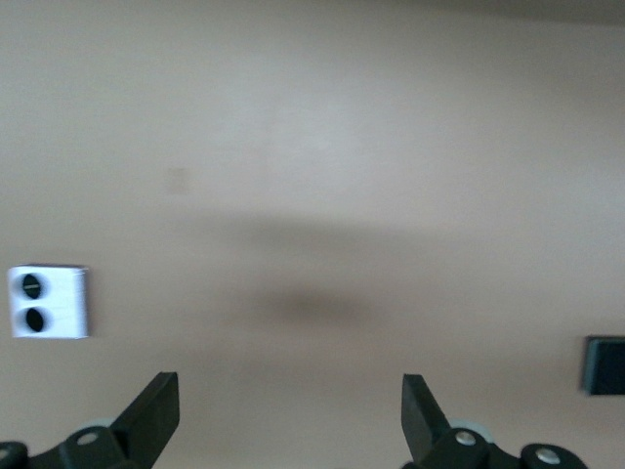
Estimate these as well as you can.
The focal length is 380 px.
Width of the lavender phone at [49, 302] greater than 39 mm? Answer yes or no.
yes
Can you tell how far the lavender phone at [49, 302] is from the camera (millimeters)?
430 mm
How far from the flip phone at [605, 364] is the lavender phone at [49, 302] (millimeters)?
664 mm
